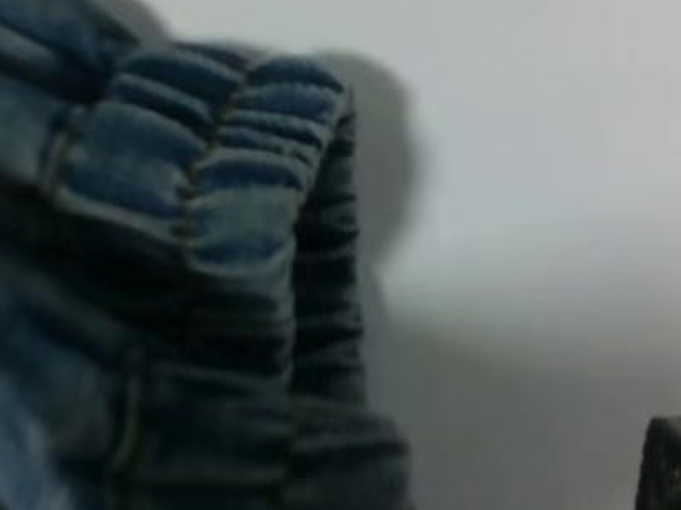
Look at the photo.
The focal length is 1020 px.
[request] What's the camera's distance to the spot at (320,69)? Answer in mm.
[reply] 163mm
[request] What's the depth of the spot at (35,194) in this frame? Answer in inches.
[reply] 6.1in
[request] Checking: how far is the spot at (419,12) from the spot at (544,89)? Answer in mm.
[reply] 25mm
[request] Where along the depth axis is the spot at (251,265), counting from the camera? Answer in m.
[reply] 0.151m
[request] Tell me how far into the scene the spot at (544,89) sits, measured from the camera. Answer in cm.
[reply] 17.4cm
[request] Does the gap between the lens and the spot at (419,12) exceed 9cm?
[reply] yes
